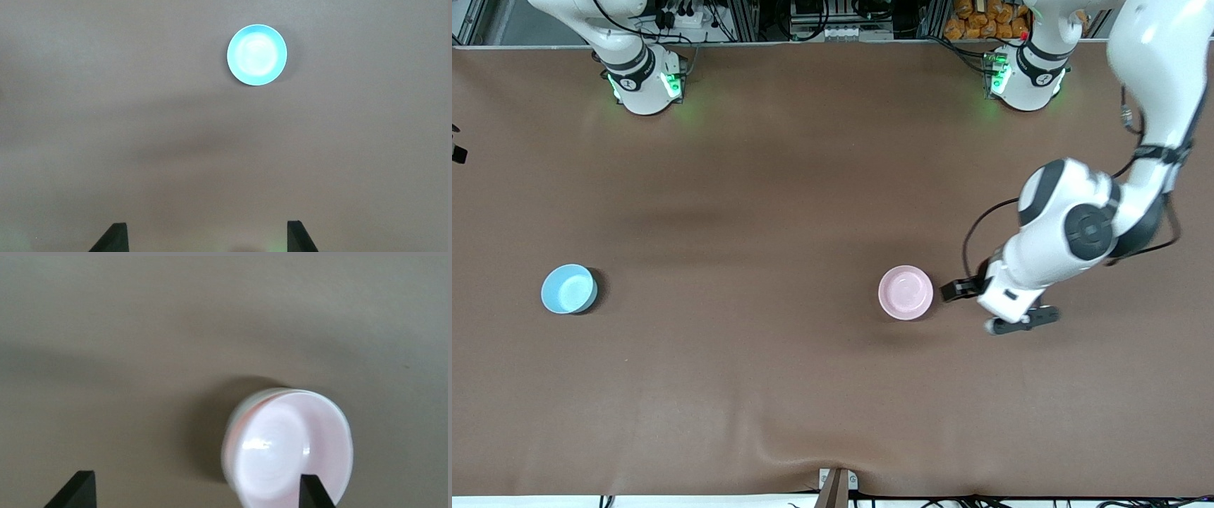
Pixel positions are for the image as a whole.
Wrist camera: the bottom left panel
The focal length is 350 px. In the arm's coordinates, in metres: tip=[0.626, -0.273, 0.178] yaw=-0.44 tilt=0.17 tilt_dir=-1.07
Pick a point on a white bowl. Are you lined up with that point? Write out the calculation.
White bowl: pixel (240, 420)
Going straight down, the gripper lands at: (183, 393)
Error right in the image ~ 0.051 m
Error up in the image ~ -0.020 m
Image right, in the arm's axes = (cos(yaw), sin(yaw)) = (cos(-0.44), sin(-0.44)) = (0.905, -0.426)
Image up, in the arm's axes = (-sin(yaw), cos(yaw)) = (0.426, 0.905)
Move = error right * image right + error up * image up = 0.051 * (0.905, -0.426) + (-0.020) * (0.426, 0.905) = (0.038, -0.040) m
Goal = tip + move = (0.626, -0.273) + (0.038, -0.040) = (0.664, -0.313) m
Length of the move = sqrt(0.038**2 + (-0.040)**2) = 0.055 m
Lined up (within 0.02 m)? 0.055 >= 0.02, so no
